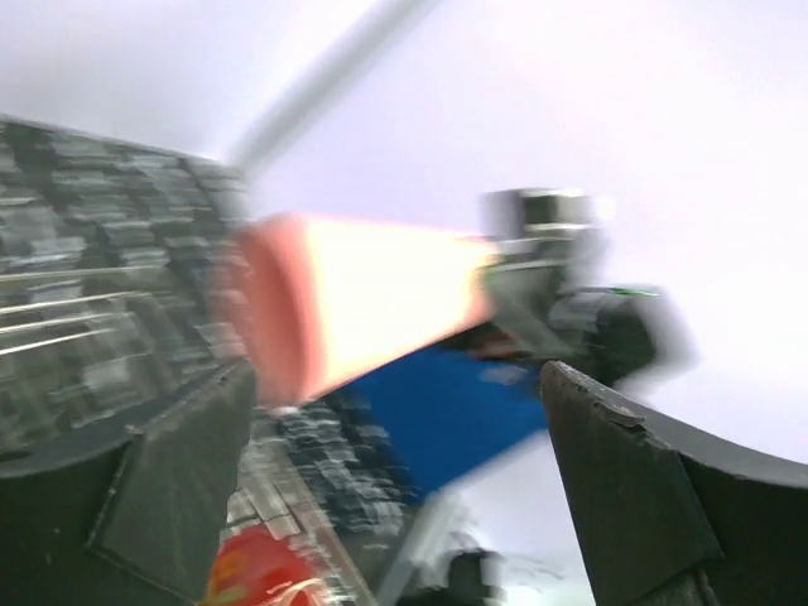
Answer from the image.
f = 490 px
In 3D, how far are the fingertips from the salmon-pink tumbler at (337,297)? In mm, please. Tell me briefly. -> From the end effector fingertips to the salmon-pink tumbler at (337,297) it is 64 millimeters.
